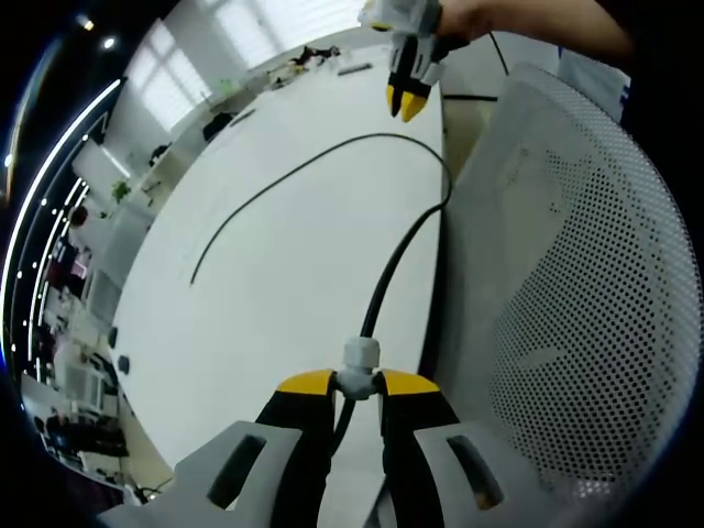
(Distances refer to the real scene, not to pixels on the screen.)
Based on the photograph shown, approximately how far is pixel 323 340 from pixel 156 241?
32.00 inches

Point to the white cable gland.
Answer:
(356, 363)

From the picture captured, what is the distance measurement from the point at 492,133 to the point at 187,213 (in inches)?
31.98

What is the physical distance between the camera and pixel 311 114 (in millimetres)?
627

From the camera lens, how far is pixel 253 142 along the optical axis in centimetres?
67.7

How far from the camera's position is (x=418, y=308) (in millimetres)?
263

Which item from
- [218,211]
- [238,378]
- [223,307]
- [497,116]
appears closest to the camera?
[497,116]

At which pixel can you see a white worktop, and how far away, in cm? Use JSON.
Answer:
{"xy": [275, 308], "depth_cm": 32.6}

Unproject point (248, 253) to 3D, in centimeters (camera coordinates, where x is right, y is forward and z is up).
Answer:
(-20.0, 40.0, 2.4)

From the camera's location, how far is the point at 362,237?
1.098ft

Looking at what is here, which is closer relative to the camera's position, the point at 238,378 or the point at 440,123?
the point at 238,378

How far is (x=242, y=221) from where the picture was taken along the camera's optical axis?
0.455 meters

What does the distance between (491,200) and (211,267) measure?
495 millimetres

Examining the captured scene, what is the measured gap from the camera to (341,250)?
33.6 cm

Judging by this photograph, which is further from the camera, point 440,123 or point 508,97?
point 440,123

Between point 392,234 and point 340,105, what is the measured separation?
0.545 m

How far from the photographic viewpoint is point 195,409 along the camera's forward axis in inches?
11.13

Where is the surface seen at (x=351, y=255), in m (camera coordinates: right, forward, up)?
(-0.006, 0.326, 0.015)

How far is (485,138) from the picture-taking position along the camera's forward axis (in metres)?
0.199

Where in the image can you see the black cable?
[382, 285]
